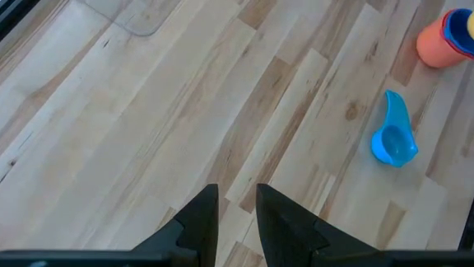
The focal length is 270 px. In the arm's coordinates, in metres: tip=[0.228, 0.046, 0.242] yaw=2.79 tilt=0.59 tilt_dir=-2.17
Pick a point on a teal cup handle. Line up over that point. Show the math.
Teal cup handle: at (393, 147)
Going straight down, the gripper lands at: (192, 206)
Gap right in the picture ≈ 0.302 m
Gap up in the picture ≈ 0.088 m
Picture right, in the arm's axes = (cos(yaw), sin(yaw)) = (cos(2.79), sin(2.79)) = (-0.939, 0.344)
Picture up, in the arm's axes = (-sin(yaw), cos(yaw)) = (-0.344, -0.939)
Move = gap right × picture right + gap up × picture up = 0.302 × (-0.939, 0.344) + 0.088 × (-0.344, -0.939) = (-0.314, 0.021) m
Goal = tip + move = (0.228, 0.046) + (-0.314, 0.021) = (-0.086, 0.067) m
Distance to move = √((-0.314)² + 0.021²) = 0.315 m
Already lined up (within 0.02 m)? 0.315 ≥ 0.02, so no
